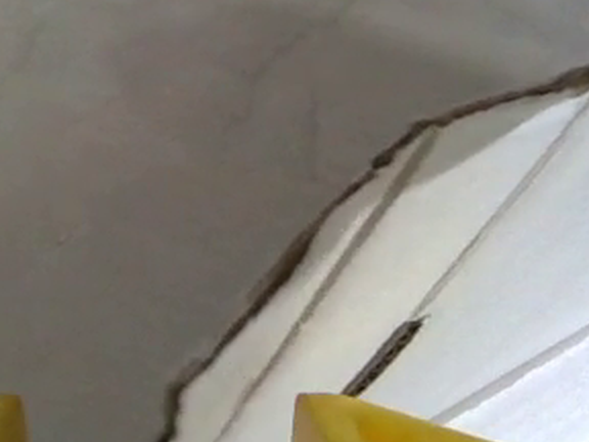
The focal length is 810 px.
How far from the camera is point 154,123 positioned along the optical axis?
0.356m

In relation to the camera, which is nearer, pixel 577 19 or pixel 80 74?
pixel 80 74

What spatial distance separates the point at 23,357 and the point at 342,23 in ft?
0.839

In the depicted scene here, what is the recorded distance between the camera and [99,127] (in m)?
0.347

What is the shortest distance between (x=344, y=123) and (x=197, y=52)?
0.267ft

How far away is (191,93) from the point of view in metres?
0.374

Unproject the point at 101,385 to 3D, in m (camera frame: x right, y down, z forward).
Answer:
(-0.065, 0.055, 0.270)

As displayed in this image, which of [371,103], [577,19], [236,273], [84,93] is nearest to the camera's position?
[236,273]

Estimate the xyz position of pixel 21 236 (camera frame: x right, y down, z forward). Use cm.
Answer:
(-10.5, 0.6, 30.1)

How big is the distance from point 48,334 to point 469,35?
11.37 inches

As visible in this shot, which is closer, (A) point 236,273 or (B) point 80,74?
(A) point 236,273

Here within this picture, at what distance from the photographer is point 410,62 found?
42.6cm

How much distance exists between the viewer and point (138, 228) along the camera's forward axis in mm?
316

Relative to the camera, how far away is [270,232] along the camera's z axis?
330 millimetres

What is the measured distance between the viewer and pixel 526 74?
0.439m

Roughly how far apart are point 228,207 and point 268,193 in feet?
0.067

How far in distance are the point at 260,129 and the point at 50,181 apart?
10.0cm

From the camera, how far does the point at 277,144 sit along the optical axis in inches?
14.36

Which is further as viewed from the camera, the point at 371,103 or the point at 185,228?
the point at 371,103

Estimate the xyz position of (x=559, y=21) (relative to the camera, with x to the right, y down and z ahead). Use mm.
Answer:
(149, -115, 480)

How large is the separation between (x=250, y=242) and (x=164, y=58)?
117mm

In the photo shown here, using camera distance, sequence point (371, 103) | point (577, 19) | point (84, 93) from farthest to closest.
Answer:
point (577, 19) → point (371, 103) → point (84, 93)

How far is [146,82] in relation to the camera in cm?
37.2
